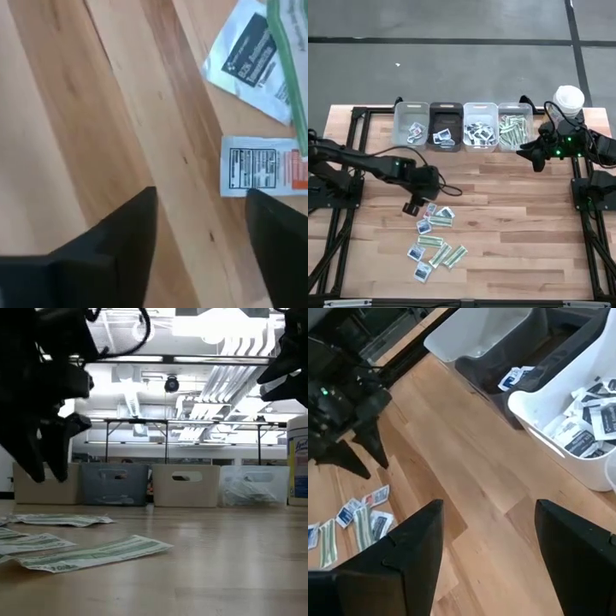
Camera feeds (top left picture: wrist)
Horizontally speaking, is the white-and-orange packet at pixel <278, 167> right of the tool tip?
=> Yes
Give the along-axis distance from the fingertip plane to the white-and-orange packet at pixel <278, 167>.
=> About 0.045 meters
